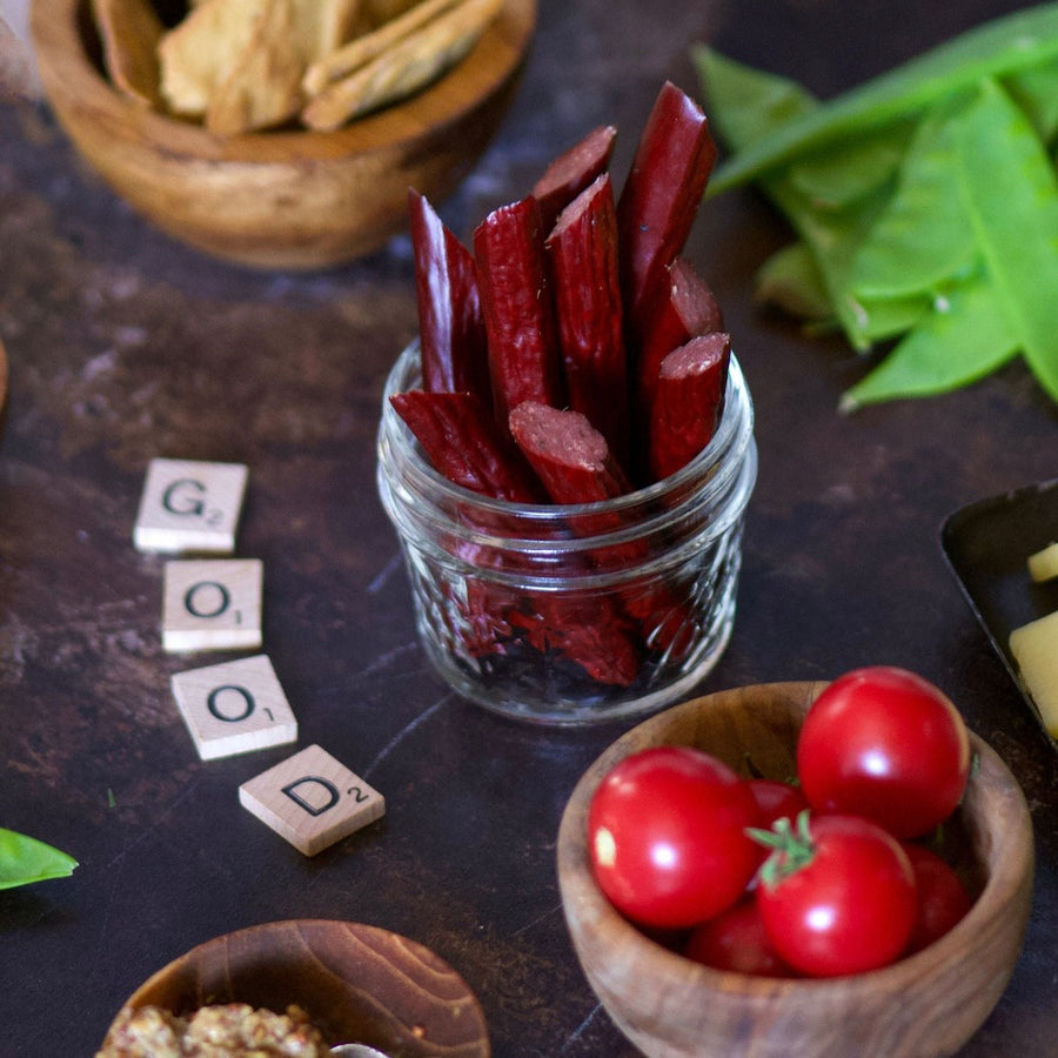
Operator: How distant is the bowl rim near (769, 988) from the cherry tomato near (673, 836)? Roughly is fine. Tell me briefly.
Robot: 1 in or so.
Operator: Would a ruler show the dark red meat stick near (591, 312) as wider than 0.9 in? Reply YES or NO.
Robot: NO.
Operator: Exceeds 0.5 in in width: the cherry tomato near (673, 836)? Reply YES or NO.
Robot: YES.
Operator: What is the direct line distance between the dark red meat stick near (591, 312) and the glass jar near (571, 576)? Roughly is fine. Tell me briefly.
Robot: I'd say 2 in.
